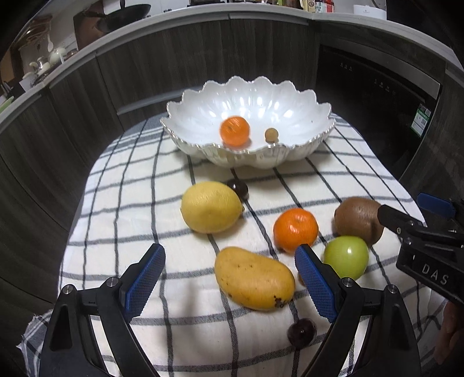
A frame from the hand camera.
Q1. Robot gripper fingers open to 9.7 cm: is the lemon narrow enough to fit between them? (Y/N)
A1. Y.

Q2. Camera-relative depth: does the small tan fruit at (271, 134) move closer or farther to get to the mango?
A2. Closer.

Q3. Which horizontal direction in the frame leads the mango to the kiwi?
A3. Right.

Q4. For the green apple, the stationary target, which direction must the mango be moved horizontally in the image?
A4. Right.

Q5. From the viewpoint of the camera, is the kiwi to the right or left of the small tan fruit at (271, 134)?
A5. Right.

Q6. Which way must the lemon move to reach the kiwi, left or right?
A6. Right.

Q7. Using the white scalloped bowl at (307, 144) as the baseline, is the green apple farther from the camera or closer to it?
A7. Closer.

Q8. The lemon stays where it is. Does the small tan fruit at (271, 134) need to move up or down in the image to get there?
A8. Down.

